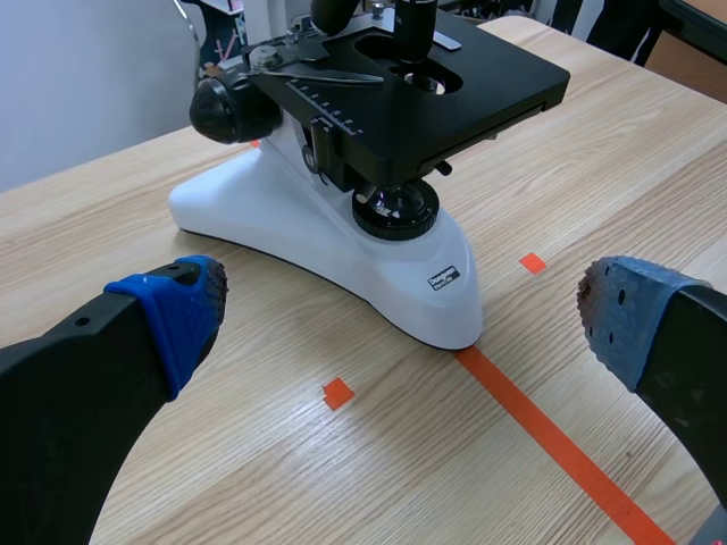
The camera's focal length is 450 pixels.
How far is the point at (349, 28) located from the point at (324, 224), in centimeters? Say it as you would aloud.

Fourteen centimetres.

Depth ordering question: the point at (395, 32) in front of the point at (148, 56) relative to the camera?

Yes.

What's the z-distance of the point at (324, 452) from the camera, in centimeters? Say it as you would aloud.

Thirty centimetres.

